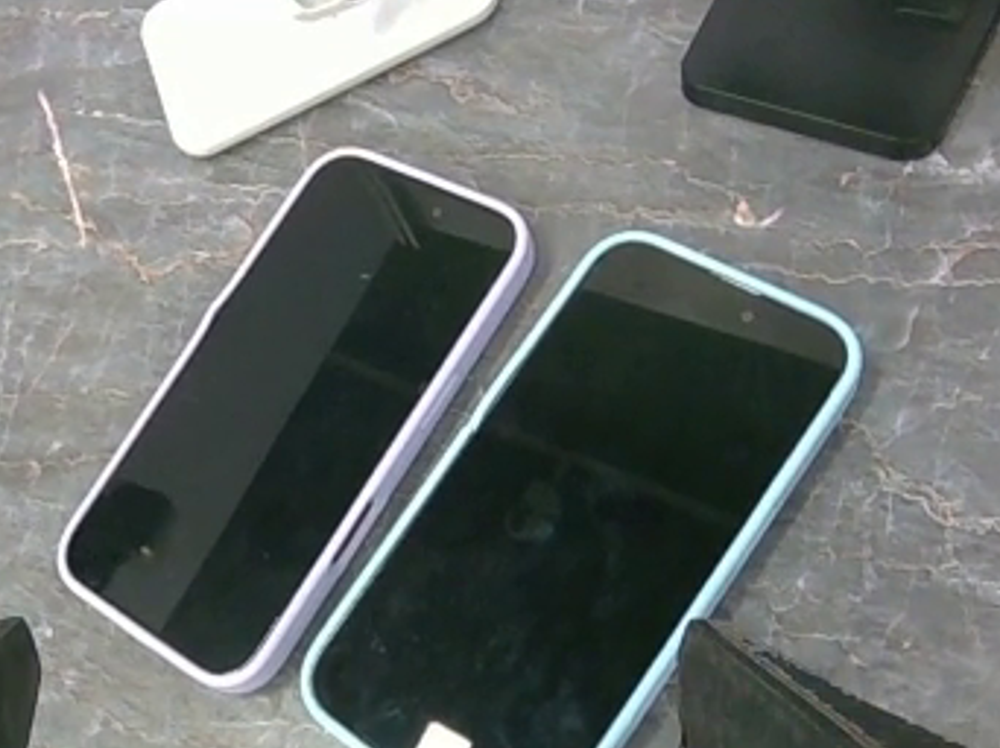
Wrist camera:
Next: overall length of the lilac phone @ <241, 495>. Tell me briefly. 0.150m end to end.
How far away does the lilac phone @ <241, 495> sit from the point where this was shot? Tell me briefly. Around 0.305m.
